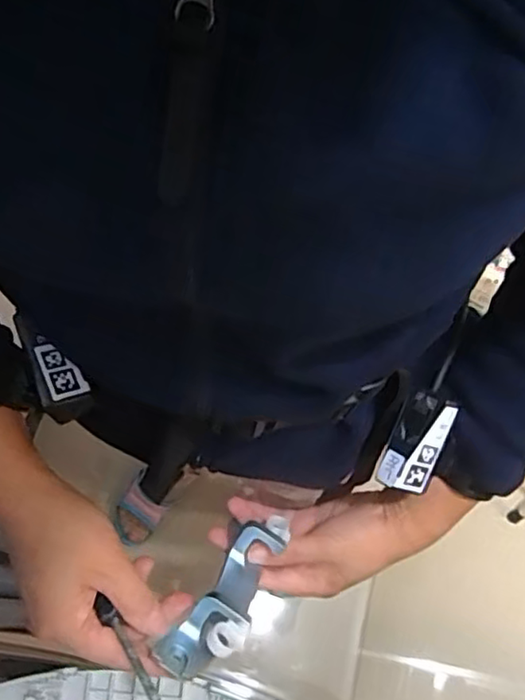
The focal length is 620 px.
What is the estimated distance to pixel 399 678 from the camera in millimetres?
2302

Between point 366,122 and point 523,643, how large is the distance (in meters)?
1.69

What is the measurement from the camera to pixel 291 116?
18.8cm

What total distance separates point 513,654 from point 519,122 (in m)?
1.68

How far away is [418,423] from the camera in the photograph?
40.9cm

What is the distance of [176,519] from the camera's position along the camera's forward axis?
1.14 metres

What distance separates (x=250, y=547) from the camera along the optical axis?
44.9 cm

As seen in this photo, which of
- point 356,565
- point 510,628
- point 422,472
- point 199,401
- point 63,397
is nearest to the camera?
point 199,401

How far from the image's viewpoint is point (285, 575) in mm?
461

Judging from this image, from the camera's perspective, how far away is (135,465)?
1178 millimetres

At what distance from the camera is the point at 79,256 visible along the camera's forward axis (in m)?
0.38

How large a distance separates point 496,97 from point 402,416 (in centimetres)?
25.7

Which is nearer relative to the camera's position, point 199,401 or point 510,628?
point 199,401

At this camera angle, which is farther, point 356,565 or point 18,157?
point 356,565

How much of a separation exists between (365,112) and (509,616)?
1734mm

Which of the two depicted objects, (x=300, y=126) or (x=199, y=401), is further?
(x=199, y=401)

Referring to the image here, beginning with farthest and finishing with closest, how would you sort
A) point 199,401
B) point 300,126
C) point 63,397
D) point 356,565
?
point 356,565 → point 63,397 → point 199,401 → point 300,126

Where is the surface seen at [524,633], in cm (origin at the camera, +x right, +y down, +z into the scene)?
(64.6, 70.4, 156.1)

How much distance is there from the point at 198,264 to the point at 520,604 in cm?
170.9

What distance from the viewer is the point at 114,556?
333 millimetres

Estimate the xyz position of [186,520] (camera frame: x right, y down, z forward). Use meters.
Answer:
(-0.144, 0.321, 1.144)

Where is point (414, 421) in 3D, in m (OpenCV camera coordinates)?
(0.098, 0.047, 0.410)

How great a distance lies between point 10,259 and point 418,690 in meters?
2.23
